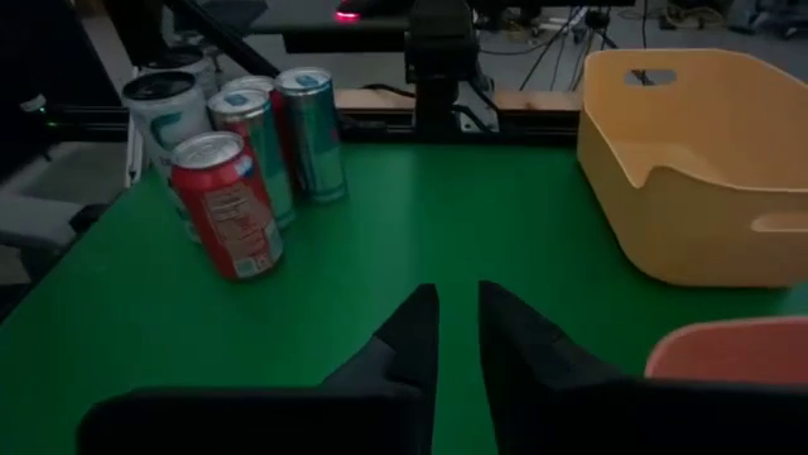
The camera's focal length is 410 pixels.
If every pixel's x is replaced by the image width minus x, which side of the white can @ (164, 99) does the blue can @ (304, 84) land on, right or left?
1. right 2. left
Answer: 2.
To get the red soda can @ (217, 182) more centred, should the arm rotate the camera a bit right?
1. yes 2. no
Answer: 2.
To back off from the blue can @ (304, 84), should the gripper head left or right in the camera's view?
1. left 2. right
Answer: 2.
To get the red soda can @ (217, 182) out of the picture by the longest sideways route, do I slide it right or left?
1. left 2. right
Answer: 2.
